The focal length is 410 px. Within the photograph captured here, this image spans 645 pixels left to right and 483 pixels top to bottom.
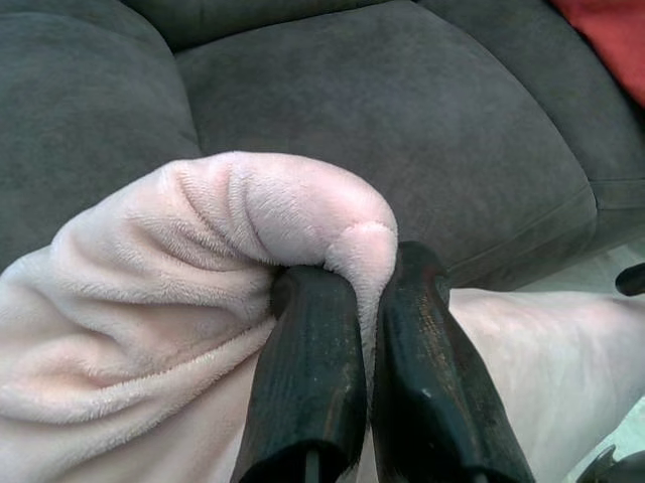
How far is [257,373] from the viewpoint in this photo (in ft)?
0.220

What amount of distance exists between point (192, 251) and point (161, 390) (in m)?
0.034

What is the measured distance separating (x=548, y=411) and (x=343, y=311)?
0.168 metres

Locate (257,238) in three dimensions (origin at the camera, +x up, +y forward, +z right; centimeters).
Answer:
(0.1, 8.9, -1.5)

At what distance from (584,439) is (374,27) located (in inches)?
23.88

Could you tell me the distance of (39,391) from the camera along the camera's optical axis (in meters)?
0.092

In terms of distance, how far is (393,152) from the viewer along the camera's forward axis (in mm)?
471

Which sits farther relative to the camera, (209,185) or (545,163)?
(545,163)

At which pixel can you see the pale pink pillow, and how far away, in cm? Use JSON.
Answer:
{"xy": [203, 291], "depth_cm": 9.3}

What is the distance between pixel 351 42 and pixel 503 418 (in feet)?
2.047

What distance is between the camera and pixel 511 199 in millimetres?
485

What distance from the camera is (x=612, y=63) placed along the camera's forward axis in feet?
1.878

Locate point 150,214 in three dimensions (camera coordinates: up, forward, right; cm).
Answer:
(0.6, 9.0, -3.9)

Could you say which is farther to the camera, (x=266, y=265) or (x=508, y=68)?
(x=508, y=68)

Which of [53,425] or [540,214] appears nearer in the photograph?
[53,425]

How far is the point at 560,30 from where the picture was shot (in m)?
0.630

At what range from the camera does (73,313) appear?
3.74 inches

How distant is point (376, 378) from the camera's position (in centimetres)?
6.9
